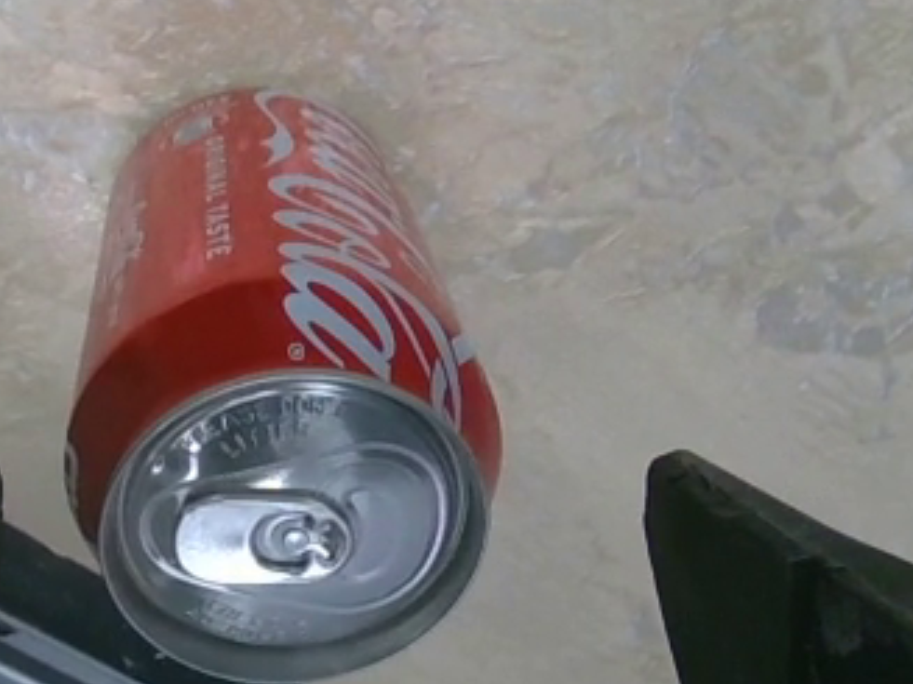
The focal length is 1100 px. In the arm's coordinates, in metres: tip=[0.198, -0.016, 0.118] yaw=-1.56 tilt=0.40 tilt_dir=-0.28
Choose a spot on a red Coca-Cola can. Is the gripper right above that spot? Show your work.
Red Coca-Cola can: pixel (286, 417)
Going straight down, the gripper lands at: (323, 471)
Gap right in the picture ≈ -0.005 m
Gap up in the picture ≈ 0.011 m
Picture right, in the arm's axes = (cos(yaw), sin(yaw)) = (cos(-1.56), sin(-1.56)) = (0.011, -1.000)
Picture up, in the arm's axes = (-sin(yaw), cos(yaw)) = (1.000, 0.011)
Move = gap right · picture right + gap up · picture up = -0.005 · (0.011, -1.000) + 0.011 · (1.000, 0.011) = (0.011, 0.005) m
Goal = tip + move = (0.198, -0.016) + (0.011, 0.005) = (0.209, -0.011) m
Length of the move = √(0.011² + 0.005²) = 0.012 m
Lined up (within 0.02 m)? 0.012 < 0.02, so yes
